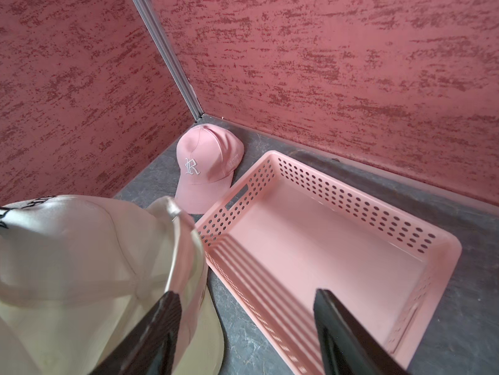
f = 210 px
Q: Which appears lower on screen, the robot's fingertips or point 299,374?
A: Point 299,374 is lower in the image.
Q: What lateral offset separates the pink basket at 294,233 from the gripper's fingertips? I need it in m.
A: Best guess: 0.099 meters to the right.
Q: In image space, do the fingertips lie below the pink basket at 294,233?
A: Yes.
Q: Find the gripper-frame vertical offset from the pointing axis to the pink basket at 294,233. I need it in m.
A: Go 0.186 meters down.
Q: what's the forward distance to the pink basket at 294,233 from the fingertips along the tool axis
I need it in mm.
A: About 276 millimeters.
